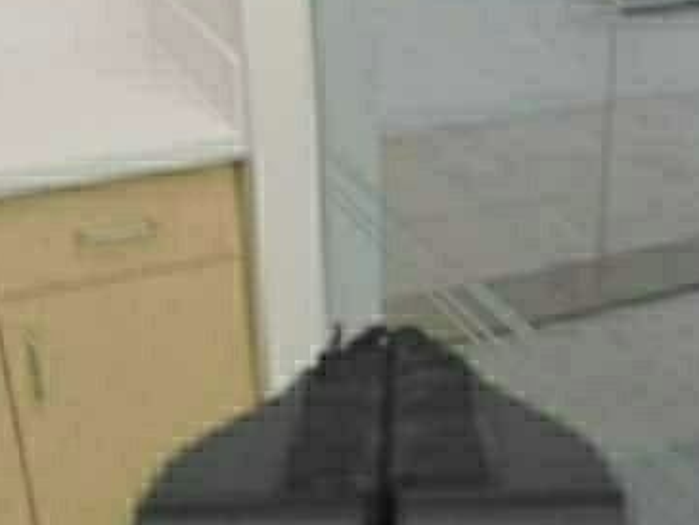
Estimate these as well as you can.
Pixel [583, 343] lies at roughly 1006 millimeters from the camera.
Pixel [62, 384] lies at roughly 1657 millimeters from the camera.
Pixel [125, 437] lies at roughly 1719 millimeters from the camera.
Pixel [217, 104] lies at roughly 1667 millimeters from the camera.
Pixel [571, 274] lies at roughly 998 millimeters from the camera.
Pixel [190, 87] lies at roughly 1759 millimeters from the camera.
